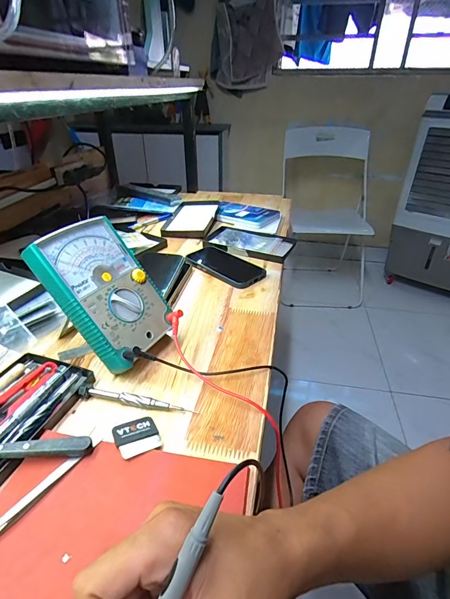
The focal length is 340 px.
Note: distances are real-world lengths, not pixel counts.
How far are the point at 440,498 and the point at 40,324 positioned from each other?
46.8 cm

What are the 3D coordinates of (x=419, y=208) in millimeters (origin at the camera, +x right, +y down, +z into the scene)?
(985, -462, 1709)

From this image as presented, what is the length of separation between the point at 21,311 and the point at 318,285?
70.68 inches

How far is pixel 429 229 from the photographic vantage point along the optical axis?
1702 millimetres

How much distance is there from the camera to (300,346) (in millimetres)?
1548

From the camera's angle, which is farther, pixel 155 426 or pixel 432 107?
pixel 432 107

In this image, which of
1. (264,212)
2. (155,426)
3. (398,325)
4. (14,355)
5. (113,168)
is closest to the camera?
(155,426)

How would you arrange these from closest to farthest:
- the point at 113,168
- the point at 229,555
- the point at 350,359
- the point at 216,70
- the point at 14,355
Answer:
the point at 229,555, the point at 14,355, the point at 113,168, the point at 350,359, the point at 216,70

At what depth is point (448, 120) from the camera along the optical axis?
1.519m

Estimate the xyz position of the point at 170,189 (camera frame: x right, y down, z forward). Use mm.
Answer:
(-181, -363, 1116)

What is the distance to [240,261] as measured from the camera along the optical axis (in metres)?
0.637

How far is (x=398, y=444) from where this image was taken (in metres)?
0.487

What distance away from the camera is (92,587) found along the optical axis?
15.8 cm

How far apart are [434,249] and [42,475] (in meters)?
1.962

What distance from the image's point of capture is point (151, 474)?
11.22 inches

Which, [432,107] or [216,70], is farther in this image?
[216,70]

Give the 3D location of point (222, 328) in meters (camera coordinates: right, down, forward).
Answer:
(-0.003, 0.040, 0.470)

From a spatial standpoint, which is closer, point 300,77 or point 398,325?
point 398,325

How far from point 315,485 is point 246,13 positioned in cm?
224.8

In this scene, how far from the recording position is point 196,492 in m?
0.274

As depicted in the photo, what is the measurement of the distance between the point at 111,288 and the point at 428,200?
178.1 cm

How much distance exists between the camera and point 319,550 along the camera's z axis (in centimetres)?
20.7

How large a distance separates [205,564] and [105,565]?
0.049 m
